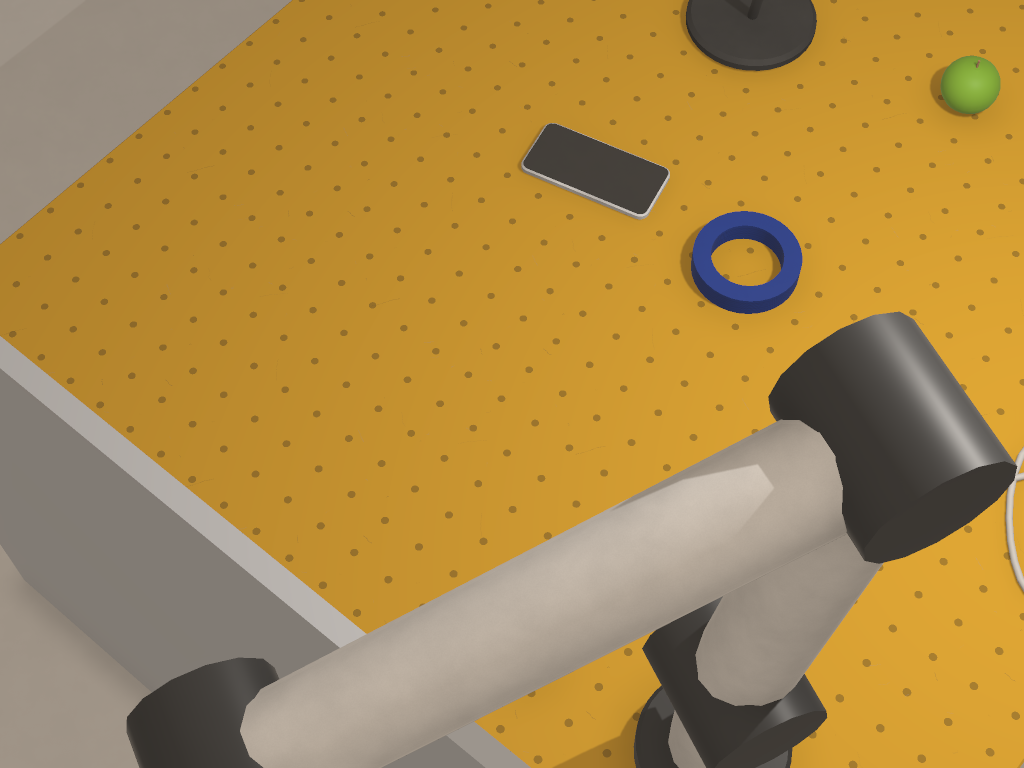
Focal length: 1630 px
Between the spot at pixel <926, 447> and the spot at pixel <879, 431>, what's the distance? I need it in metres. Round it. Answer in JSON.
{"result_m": 0.03}
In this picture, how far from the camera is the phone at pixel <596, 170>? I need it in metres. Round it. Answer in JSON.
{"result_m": 1.76}
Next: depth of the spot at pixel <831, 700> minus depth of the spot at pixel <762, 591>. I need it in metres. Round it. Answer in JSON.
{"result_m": 0.36}
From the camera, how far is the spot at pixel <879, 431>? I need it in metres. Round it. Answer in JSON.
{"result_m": 0.94}
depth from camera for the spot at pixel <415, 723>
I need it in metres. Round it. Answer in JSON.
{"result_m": 1.01}
